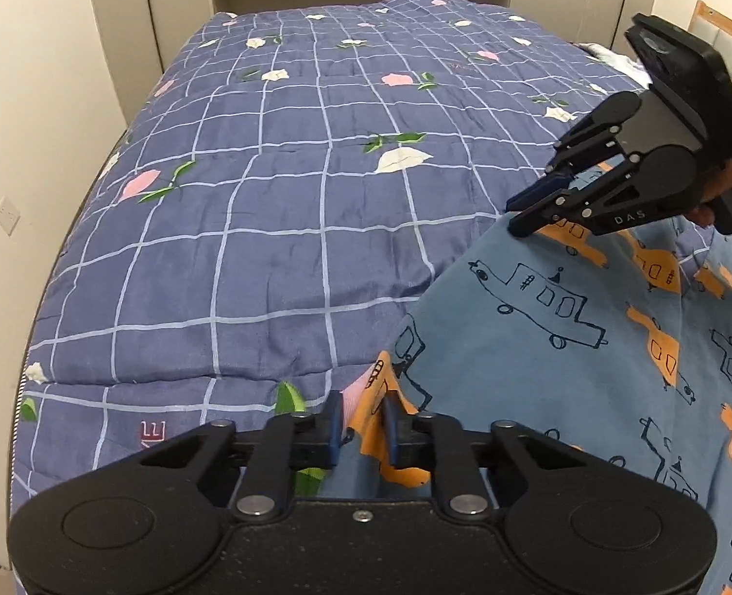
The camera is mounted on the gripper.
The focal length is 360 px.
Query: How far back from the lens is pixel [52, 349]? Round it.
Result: 18 cm.
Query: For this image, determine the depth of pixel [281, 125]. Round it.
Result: 34 cm.
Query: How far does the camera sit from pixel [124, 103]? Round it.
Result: 128 cm.
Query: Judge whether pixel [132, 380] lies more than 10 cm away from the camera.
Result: Yes.
